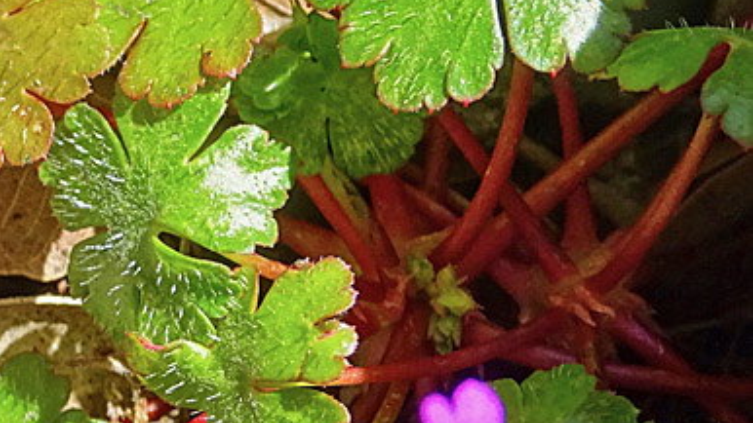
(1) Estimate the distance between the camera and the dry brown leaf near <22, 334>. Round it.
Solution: The depth is 16 cm.
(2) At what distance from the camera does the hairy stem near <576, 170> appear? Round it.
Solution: 15 cm, roughly.
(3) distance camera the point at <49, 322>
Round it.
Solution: I'd estimate 16 cm.
